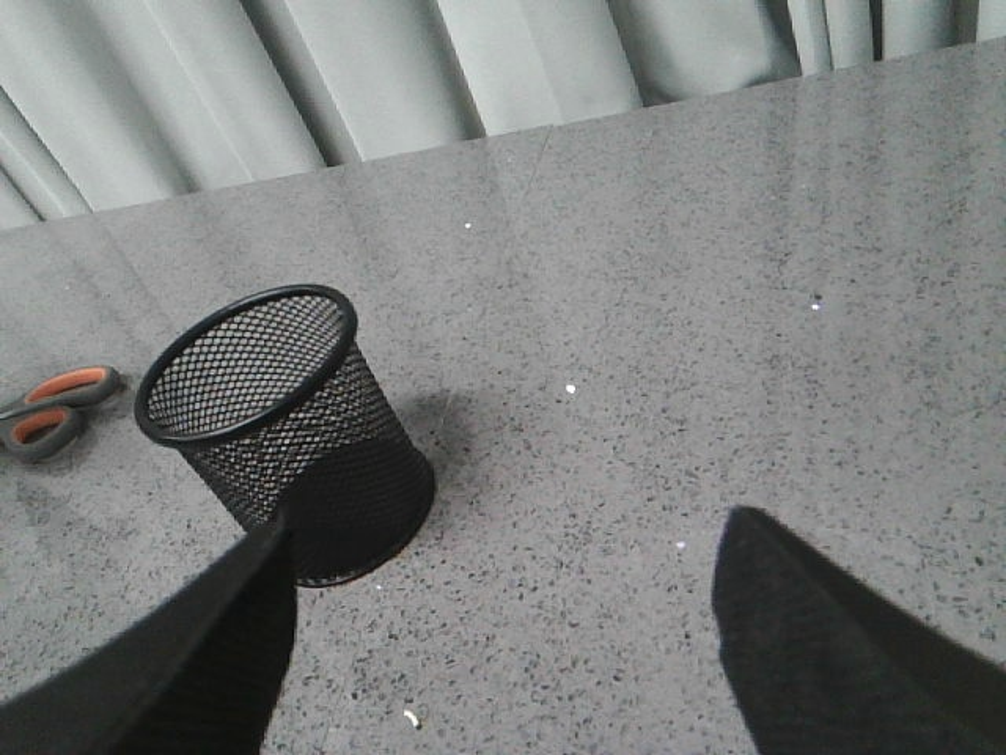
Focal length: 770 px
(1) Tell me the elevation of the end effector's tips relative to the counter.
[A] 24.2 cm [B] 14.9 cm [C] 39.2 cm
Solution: [B]
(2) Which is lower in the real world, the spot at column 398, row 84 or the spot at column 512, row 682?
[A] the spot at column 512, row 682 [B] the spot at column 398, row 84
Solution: [A]
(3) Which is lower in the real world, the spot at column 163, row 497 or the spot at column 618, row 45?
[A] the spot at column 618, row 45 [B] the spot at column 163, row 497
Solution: [B]
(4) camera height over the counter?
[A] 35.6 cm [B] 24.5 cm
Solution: [B]
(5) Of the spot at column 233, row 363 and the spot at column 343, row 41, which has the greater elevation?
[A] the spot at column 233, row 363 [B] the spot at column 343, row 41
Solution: [B]
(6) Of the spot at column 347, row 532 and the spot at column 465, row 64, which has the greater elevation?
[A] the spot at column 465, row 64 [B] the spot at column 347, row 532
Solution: [A]
